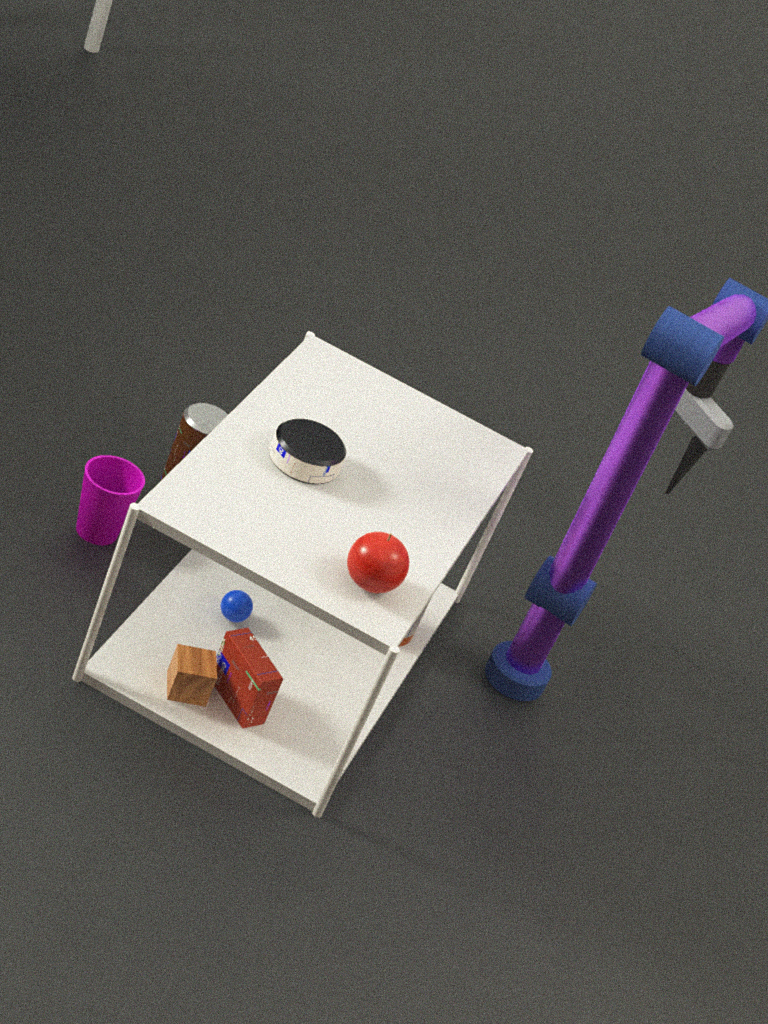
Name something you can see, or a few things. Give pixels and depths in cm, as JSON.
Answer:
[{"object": "cube", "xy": [191, 675], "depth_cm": 209.3}, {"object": "can", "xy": [307, 451], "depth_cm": 208.8}]

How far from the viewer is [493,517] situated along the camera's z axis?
93.69 inches

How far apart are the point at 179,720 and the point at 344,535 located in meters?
0.287

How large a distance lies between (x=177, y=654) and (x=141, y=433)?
499mm

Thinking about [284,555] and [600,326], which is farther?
[600,326]

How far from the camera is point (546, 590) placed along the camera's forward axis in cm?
226.1

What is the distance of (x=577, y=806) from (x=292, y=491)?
53.1cm

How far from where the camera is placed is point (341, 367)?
2.319 m

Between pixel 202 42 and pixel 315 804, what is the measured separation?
196.5 centimetres

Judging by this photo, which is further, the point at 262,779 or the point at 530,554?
the point at 530,554

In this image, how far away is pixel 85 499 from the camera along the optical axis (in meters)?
2.269

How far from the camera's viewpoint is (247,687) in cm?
210.0

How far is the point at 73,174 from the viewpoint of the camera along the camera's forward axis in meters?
3.003

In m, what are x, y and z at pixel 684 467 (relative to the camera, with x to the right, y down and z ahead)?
(0.409, -0.061, 2.506)

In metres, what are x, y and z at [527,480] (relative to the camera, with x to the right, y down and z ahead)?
(0.215, -0.047, 2.757)

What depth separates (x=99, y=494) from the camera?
2247 mm

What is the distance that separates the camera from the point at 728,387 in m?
3.206

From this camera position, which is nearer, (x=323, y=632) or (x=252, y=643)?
(x=252, y=643)
